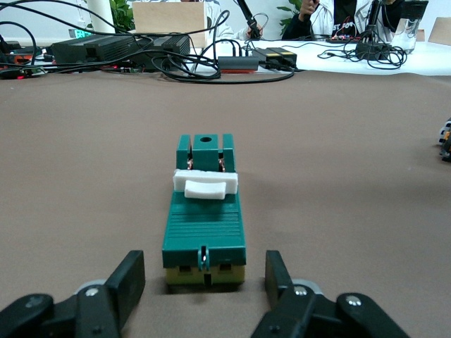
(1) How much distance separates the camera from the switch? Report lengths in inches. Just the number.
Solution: 6.0
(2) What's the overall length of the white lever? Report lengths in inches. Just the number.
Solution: 1.5
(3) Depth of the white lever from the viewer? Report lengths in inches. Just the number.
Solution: 6.1
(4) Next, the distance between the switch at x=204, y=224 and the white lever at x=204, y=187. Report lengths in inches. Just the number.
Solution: 0.8
